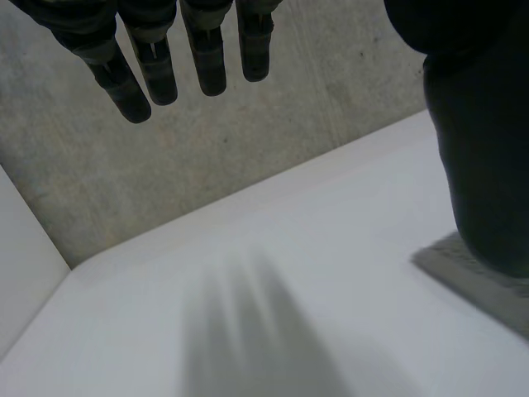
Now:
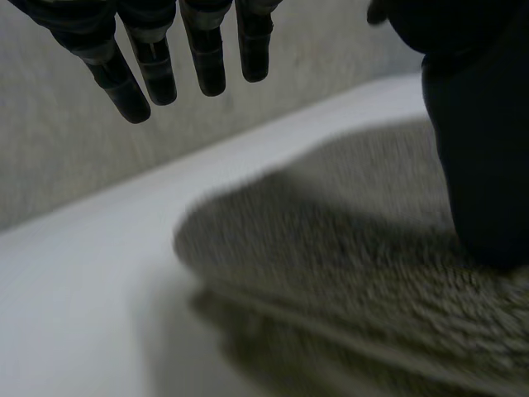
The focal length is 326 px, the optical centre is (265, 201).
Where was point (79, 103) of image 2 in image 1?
[290, 82]
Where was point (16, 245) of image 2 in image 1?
[252, 205]
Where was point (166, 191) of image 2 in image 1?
[384, 161]
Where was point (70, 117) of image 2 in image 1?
[282, 95]
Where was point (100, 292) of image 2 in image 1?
[395, 241]
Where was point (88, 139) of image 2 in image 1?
[294, 115]
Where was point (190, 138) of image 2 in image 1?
[380, 113]
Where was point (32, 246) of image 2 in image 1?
[272, 206]
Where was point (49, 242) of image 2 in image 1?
[286, 203]
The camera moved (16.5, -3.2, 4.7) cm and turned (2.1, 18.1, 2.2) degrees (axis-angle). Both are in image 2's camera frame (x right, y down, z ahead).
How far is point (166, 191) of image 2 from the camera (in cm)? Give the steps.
In image 1: (384, 161)
Lens distortion: small
Corrected for the turn = (384, 161) rotated by (-2.1, -18.1, -2.2) degrees = (275, 173)
Parallax in x = 275 - 166 = 109 px
Pixels from centre = 275 - 265 = 10 px
Depth = (focal length * move right - pixels from centre * move ahead) / parallax = (326 * 16.5 - 10 * 4.7) / 109 = (5379 - 47) / 109 = 5332 / 109 = 48.9 cm
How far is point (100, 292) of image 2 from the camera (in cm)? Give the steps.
In image 1: (395, 241)
Lens distortion: small
Corrected for the turn = (395, 241) rotated by (-2.1, -18.1, -2.2) degrees = (288, 247)
Parallax in x = 288 - 100 = 188 px
Pixels from centre = 288 - 265 = 23 px
Depth = (focal length * move right - pixels from centre * move ahead) / parallax = (326 * 16.5 - 23 * 4.7) / 188 = (5379 - 108.1) / 188 = 5270.9 / 188 = 28.0 cm
